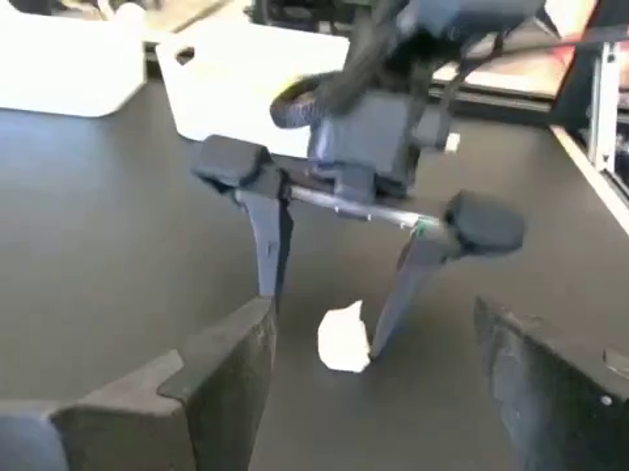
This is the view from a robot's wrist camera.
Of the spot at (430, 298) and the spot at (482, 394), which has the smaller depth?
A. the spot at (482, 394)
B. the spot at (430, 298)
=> A
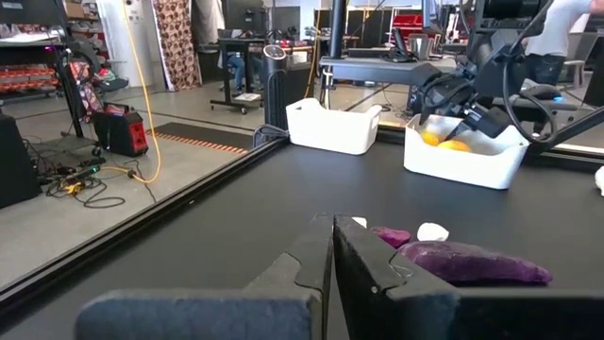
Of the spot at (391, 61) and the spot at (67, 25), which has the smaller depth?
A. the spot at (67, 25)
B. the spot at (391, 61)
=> B
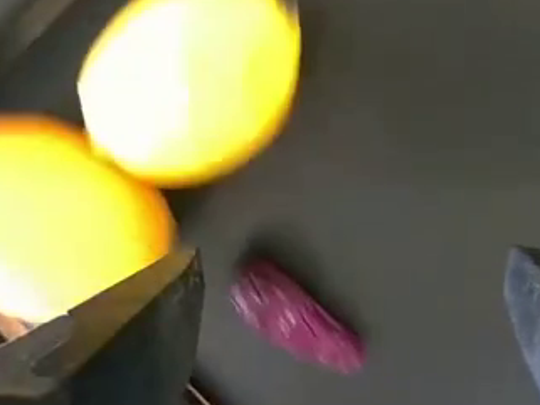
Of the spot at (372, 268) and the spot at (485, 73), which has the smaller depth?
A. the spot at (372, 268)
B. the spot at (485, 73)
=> B
